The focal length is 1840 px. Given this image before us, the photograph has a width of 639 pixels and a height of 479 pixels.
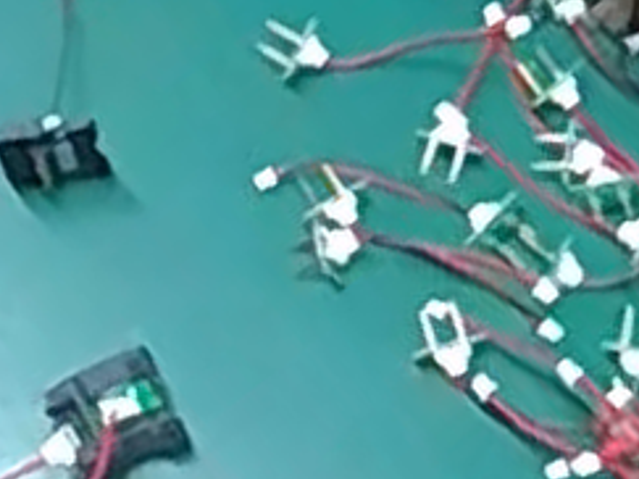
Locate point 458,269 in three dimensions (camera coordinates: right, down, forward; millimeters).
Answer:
(32, 7, 416)

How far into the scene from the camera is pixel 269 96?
1.438ft

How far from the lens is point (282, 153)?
432 mm

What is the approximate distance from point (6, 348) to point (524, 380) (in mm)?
117

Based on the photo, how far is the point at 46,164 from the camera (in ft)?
1.380

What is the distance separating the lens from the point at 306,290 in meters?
0.419

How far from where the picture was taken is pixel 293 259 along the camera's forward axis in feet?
1.380

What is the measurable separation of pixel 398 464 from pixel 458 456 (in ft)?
0.044

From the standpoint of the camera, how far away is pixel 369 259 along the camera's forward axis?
0.419 meters

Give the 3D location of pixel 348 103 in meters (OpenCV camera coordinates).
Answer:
(0.007, -0.032, 0.435)

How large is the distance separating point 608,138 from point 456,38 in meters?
0.044

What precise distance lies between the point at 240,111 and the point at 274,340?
0.058 m

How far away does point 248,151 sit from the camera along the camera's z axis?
1.418 feet

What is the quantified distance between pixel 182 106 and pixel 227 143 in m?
0.015

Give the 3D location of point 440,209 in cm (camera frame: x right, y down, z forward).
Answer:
(2.8, -0.7, 42.3)

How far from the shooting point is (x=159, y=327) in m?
0.418

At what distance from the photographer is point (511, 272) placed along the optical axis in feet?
1.358
